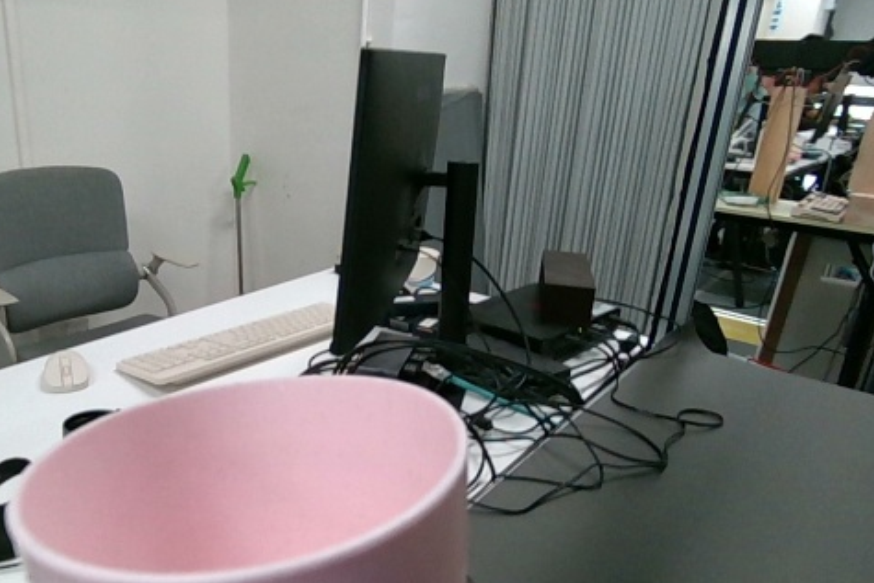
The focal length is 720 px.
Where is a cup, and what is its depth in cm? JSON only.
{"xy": [247, 572], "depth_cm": 8.5}
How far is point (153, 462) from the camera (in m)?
0.14
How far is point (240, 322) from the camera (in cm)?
129.6
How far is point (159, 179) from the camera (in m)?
2.47
